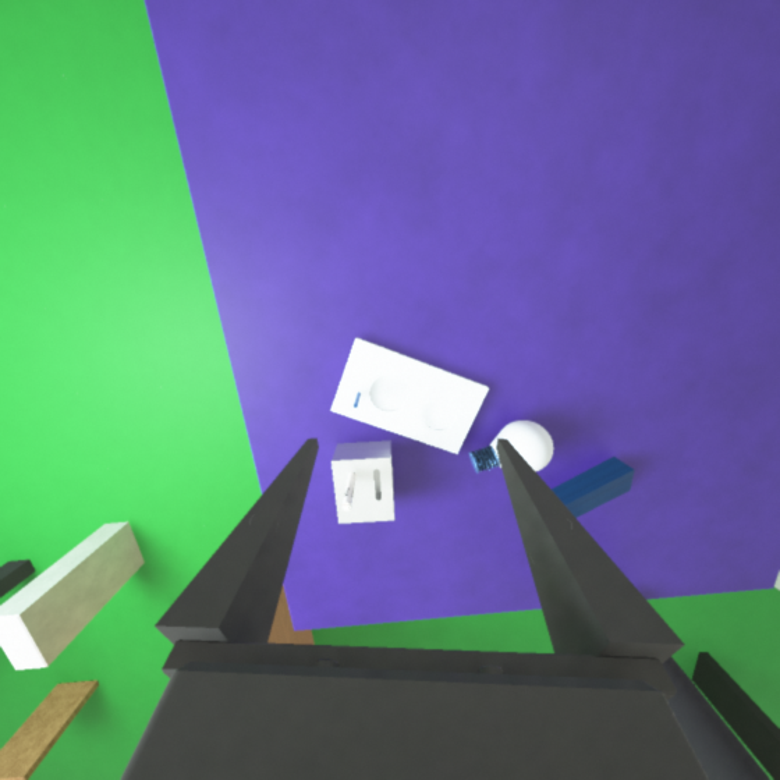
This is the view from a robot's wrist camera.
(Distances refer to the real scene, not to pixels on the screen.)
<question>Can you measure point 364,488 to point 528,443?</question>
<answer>17.9cm</answer>
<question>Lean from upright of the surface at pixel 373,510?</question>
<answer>90 deg</answer>
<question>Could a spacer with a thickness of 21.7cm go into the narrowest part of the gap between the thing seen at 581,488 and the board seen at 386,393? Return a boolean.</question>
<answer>False</answer>
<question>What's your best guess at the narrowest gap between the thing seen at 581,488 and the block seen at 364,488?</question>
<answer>17.5cm</answer>
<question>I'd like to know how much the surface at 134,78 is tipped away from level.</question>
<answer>0 deg</answer>
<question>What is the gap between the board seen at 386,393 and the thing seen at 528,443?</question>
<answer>1.3cm</answer>
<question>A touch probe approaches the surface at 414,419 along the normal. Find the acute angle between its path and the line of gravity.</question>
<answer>0 deg</answer>
